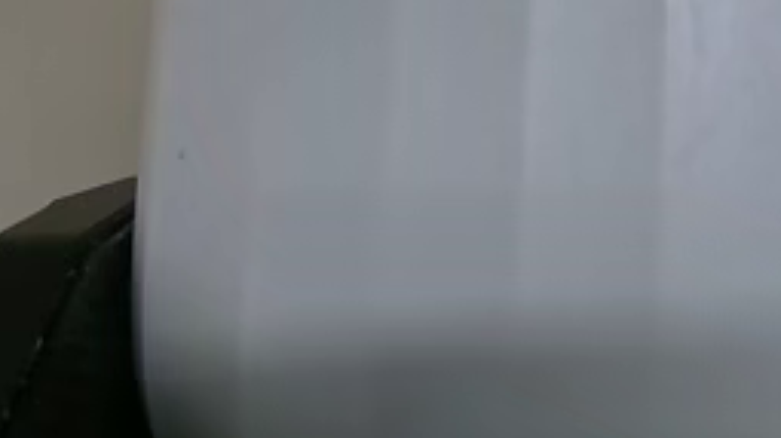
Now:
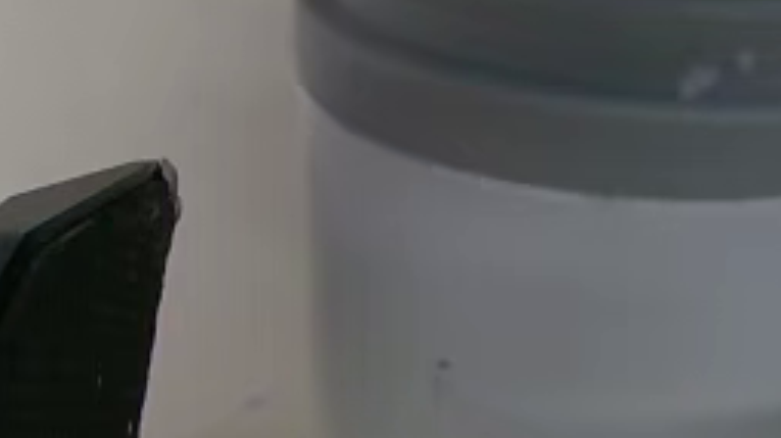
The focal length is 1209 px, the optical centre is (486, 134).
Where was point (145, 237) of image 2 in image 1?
on the gripper
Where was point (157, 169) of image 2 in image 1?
on the gripper
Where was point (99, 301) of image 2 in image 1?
on the gripper
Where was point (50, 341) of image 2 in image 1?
on the gripper
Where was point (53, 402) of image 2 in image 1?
on the gripper
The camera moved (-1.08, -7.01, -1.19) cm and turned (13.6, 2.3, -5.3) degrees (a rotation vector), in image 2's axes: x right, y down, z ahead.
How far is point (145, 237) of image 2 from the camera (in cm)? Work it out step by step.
In image 1: it moves with the camera, so can't triangulate
Depth by eye ≈ 8.9 cm
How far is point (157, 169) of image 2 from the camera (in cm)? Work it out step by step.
In image 1: it moves with the camera, so can't triangulate
Depth by eye ≈ 9.5 cm
